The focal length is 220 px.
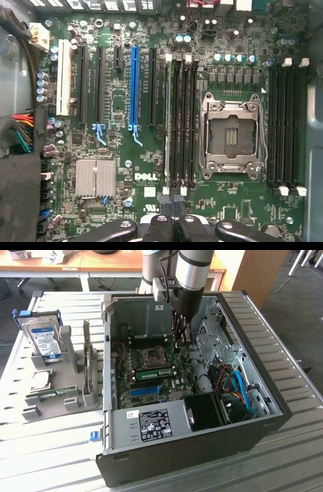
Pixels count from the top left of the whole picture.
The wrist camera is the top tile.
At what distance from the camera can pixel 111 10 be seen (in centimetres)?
25.0

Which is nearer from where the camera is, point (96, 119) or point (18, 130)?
point (18, 130)

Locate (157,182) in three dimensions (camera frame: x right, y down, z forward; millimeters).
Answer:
(-4, 72, 257)

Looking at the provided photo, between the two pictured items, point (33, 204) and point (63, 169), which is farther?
point (63, 169)

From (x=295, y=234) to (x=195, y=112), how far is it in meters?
0.192

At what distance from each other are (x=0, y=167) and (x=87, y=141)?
3.70 inches

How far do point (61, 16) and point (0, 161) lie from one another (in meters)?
0.179

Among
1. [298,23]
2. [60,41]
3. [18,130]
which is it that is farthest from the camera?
[298,23]

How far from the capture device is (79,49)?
0.811ft

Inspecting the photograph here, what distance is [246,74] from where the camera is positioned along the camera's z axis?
25.4 cm

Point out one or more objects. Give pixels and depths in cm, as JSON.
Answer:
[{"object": "motherboard", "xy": [117, 103], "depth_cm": 25.7}]

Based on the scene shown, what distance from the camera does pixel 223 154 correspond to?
255 millimetres

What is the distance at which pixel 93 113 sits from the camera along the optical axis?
10.07 inches

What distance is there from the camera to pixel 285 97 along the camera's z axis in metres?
0.259

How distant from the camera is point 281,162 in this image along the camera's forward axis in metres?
0.256

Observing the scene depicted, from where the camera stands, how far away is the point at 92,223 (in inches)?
10.07

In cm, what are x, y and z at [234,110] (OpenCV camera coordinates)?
(8.4, -1.2, 25.0)

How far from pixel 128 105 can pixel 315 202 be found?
0.791 feet
